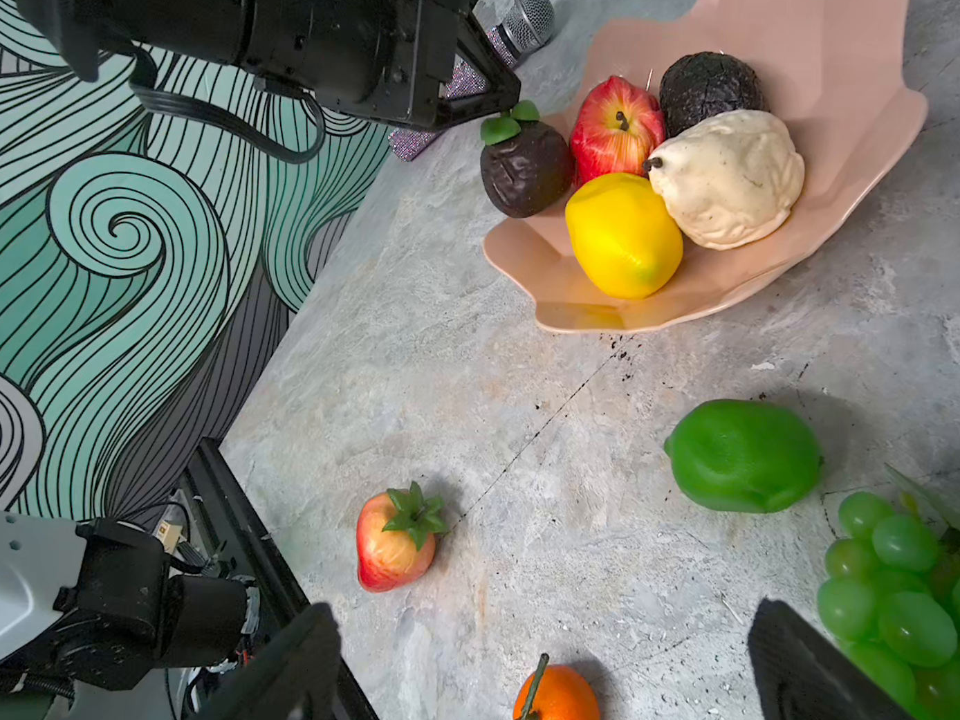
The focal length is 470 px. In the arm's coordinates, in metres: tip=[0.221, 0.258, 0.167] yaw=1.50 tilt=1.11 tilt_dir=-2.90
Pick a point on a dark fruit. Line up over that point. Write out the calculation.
Dark fruit: pixel (524, 167)
Spot straight below the gripper: (732, 647)
Gap right in the image ≈ -0.052 m
Gap up in the image ≈ 0.246 m
Image right, in the arm's axes = (cos(yaw), sin(yaw)) = (cos(1.50), sin(1.50)) = (0.071, 0.997)
Image up, in the arm's axes = (-sin(yaw), cos(yaw)) = (-0.997, 0.071)
Move = gap right × image right + gap up × image up = -0.052 × (0.071, 0.997) + 0.246 × (-0.997, 0.071) = (-0.249, -0.034) m
Goal = tip + move = (0.221, 0.258) + (-0.249, -0.034) = (-0.028, 0.224) m
Length of the move = √((-0.249)² + (-0.034)²) = 0.251 m
Lined up to begin with (within 0.02 m)? 0.251 ≥ 0.02, so no
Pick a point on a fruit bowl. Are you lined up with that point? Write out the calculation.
Fruit bowl: pixel (851, 60)
Spot straight below the gripper: (732, 647)
Gap right in the image ≈ 0.129 m
Gap up in the image ≈ 0.252 m
Image right, in the arm's axes = (cos(yaw), sin(yaw)) = (cos(1.50), sin(1.50)) = (0.071, 0.997)
Image up, in the arm's axes = (-sin(yaw), cos(yaw)) = (-0.997, 0.071)
Move = gap right × image right + gap up × image up = 0.129 × (0.071, 0.997) + 0.252 × (-0.997, 0.071) = (-0.242, 0.147) m
Goal = tip + move = (0.221, 0.258) + (-0.242, 0.147) = (-0.021, 0.405) m
Length of the move = √((-0.242)² + 0.147²) = 0.283 m
Lined up (within 0.02 m)? 0.283 ≥ 0.02, so no
